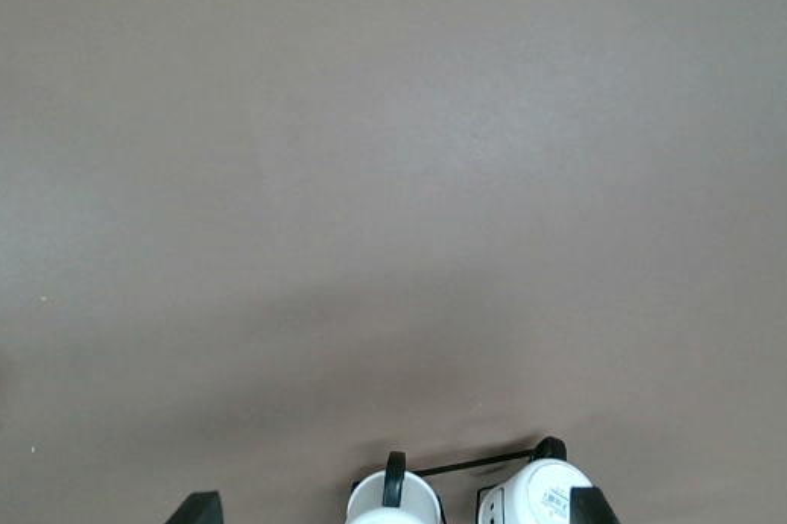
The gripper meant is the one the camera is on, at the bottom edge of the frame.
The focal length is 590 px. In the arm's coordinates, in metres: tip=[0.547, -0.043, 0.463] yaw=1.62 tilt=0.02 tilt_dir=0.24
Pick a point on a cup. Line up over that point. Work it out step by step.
Cup: pixel (521, 517)
Where the gripper would land: (420, 282)
Gap right in the image ≈ 0.087 m
Gap up in the image ≈ -0.189 m
Image right, in the arm's axes = (cos(yaw), sin(yaw)) = (cos(1.62), sin(1.62)) = (-0.049, 0.999)
Image up, in the arm's axes = (-sin(yaw), cos(yaw)) = (-0.999, -0.049)
Move = gap right × image right + gap up × image up = 0.087 × (-0.049, 0.999) + (-0.189) × (-0.999, -0.049) = (0.185, 0.096) m
New position = tip + move = (0.547, -0.043) + (0.185, 0.096) = (0.732, 0.053) m
Distance to move = √(0.185² + 0.096²) = 0.208 m
Lined up before the move (within 0.02 m)? 0.208 ≥ 0.02, so no
